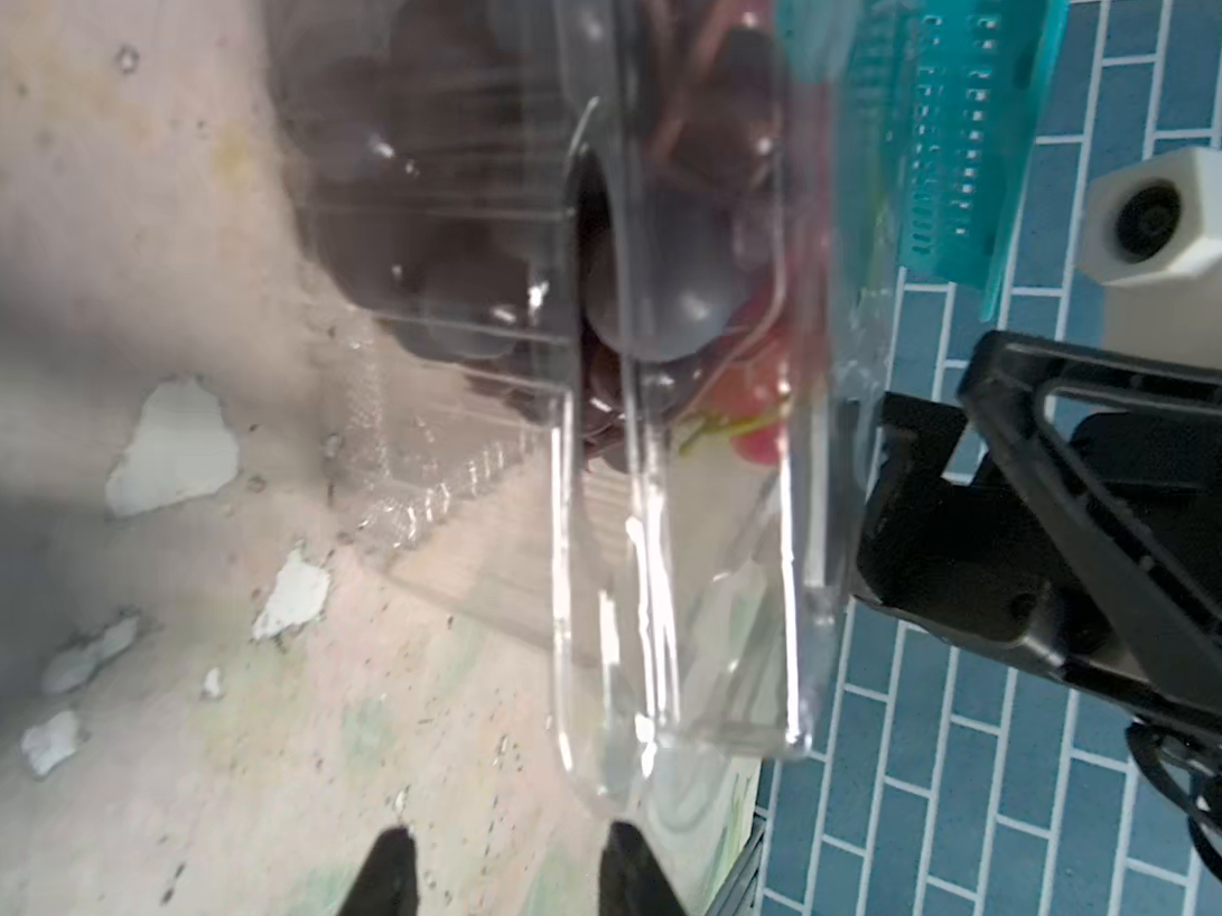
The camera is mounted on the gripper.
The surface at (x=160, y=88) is zero centimetres above the table.
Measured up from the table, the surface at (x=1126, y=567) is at thirteen centimetres.
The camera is nine centimetres above the table.
